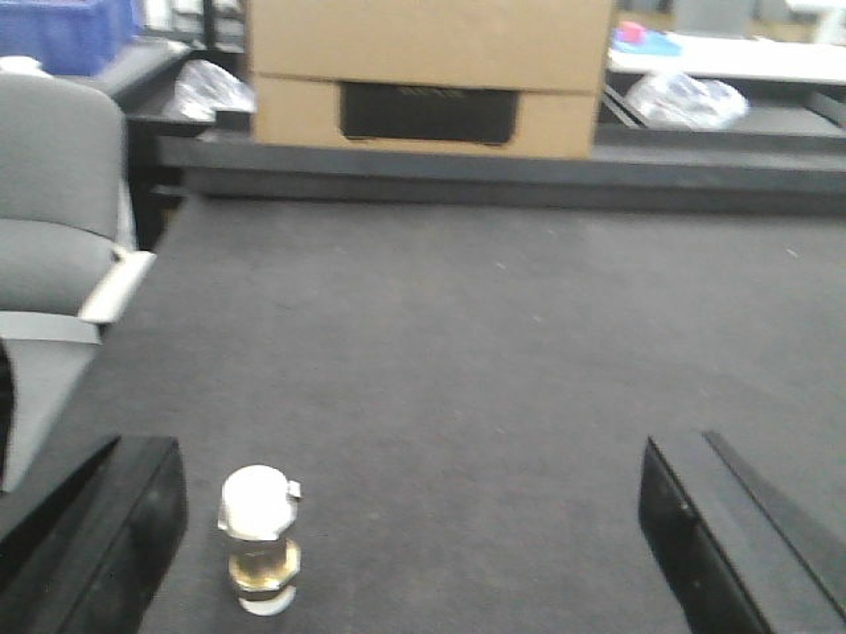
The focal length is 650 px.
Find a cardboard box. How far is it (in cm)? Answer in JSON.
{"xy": [406, 75], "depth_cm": 84.7}
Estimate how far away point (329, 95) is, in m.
0.85
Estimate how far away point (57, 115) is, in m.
1.03
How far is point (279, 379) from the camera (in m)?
0.58
